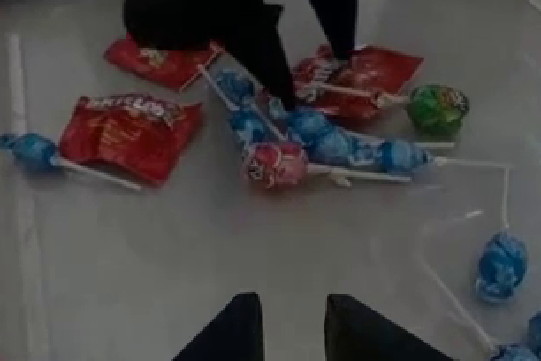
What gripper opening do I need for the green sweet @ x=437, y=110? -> 3.0 centimetres.
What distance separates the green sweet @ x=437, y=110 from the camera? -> 32.0 centimetres.
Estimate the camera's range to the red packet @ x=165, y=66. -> 38.2 centimetres.
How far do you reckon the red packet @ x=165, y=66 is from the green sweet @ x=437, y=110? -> 17.6 centimetres.
